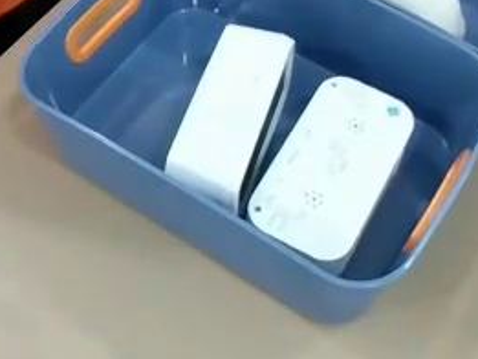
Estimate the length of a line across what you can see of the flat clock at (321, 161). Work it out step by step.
Real size ≈ 7.0 cm
Edges: (284, 142), (381, 193)
Size in the image = √((381 - 284)² + (193 - 142)²) = 110 px
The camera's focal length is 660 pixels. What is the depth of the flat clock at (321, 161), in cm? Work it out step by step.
Depth = focal length · real size / size in the image = 660 · 7.0 / 110 = 42.0 cm
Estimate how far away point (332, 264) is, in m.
0.40
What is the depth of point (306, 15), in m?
0.47
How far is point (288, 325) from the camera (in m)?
0.44
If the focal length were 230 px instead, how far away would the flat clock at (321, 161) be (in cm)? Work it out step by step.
Depth = focal length · real size / size in the image = 230 · 7.0 / 110 = 14.6 cm
